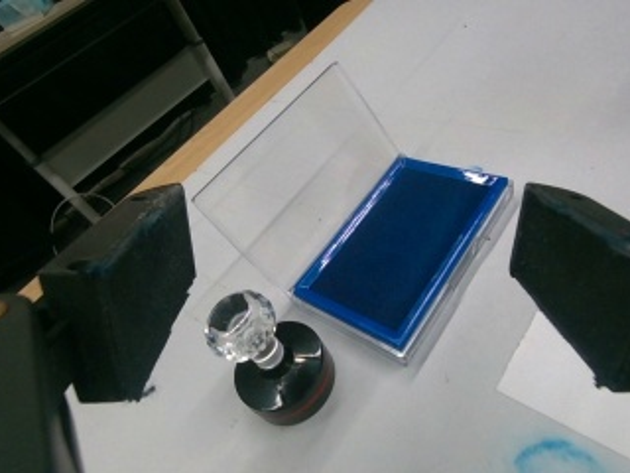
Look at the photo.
Operator: From the camera, how far is the table located at (603, 89)? Use metres.
Robot: 0.309
Operator: Can you tell how far pixel (414, 180) is from the camera? Use metres.
Robot: 0.299
Operator: What's the depth of pixel (380, 150) in this frame? Use metres.
Robot: 0.332
